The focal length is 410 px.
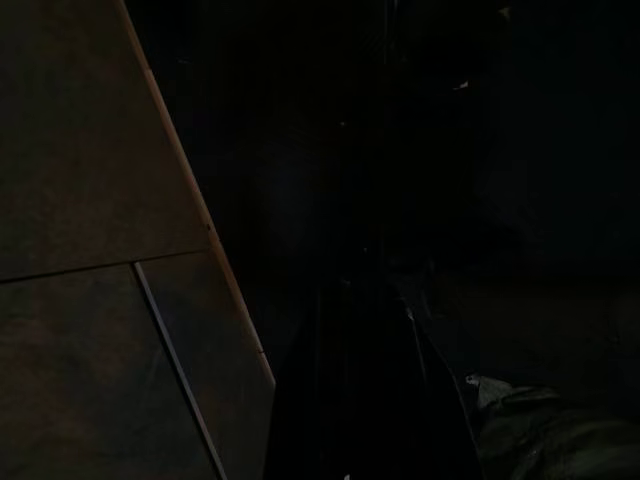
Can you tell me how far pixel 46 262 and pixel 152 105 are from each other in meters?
0.418

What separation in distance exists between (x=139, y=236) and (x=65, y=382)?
0.644ft

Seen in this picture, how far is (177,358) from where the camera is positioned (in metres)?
0.429

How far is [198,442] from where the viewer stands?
406 mm

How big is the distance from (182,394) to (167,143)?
0.408 m

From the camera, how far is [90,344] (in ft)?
1.063

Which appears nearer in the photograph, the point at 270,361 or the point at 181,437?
the point at 181,437

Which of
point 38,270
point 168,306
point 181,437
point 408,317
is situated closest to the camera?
point 408,317

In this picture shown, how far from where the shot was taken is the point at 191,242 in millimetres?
580

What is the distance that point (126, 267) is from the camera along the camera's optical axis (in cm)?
40.7

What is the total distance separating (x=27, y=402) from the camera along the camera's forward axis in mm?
258

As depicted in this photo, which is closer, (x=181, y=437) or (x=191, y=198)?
(x=181, y=437)

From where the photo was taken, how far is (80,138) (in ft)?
1.386

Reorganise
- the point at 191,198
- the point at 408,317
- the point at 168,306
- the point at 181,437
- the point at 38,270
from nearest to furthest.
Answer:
the point at 408,317 < the point at 38,270 < the point at 181,437 < the point at 168,306 < the point at 191,198

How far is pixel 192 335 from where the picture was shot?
47.9cm

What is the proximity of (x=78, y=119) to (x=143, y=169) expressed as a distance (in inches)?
4.21

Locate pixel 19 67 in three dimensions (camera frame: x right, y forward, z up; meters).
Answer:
(-0.283, 0.377, 0.160)

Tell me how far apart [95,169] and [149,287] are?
0.449 feet

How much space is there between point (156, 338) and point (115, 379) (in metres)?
0.075

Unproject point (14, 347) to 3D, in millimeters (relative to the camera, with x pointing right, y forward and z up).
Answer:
(-201, 264, -71)

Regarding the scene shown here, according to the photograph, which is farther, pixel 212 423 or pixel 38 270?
pixel 212 423

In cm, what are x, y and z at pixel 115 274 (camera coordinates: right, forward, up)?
(-19.9, 38.8, -3.4)

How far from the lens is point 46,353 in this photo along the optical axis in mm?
284
